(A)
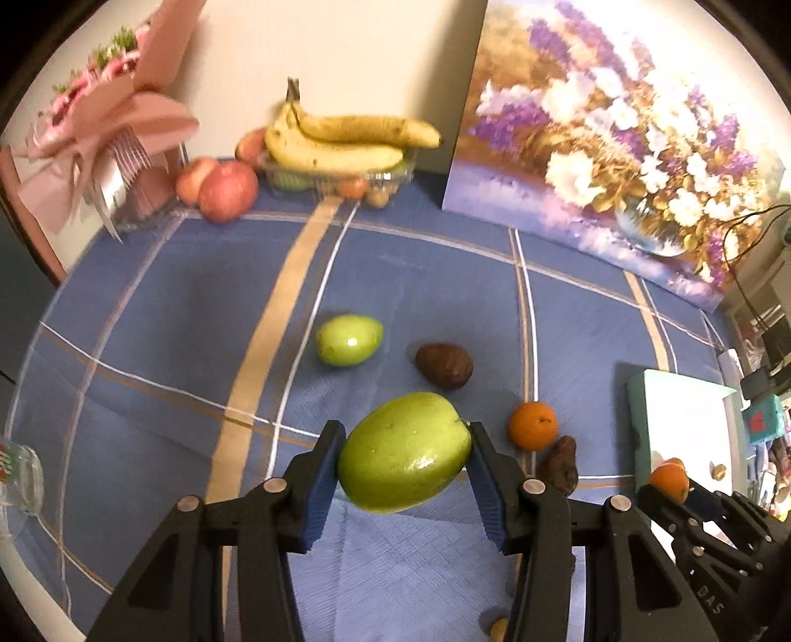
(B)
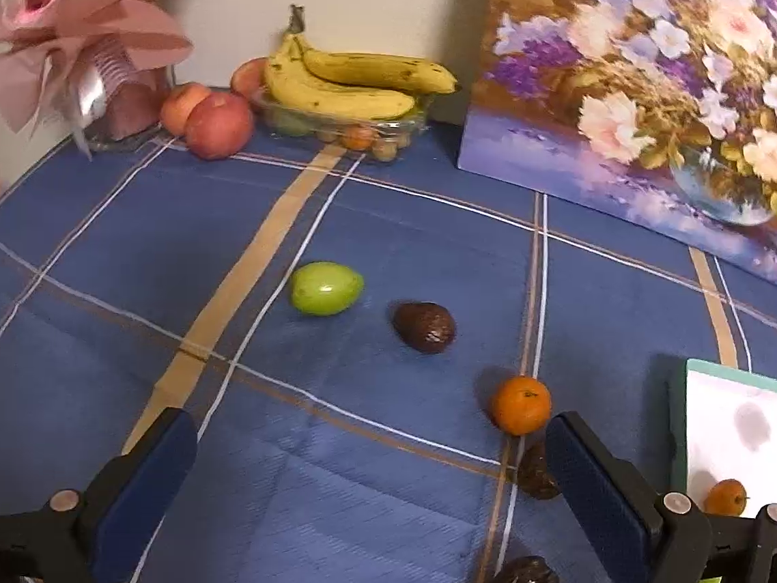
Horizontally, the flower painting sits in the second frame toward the right.
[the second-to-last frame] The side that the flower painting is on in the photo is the right.
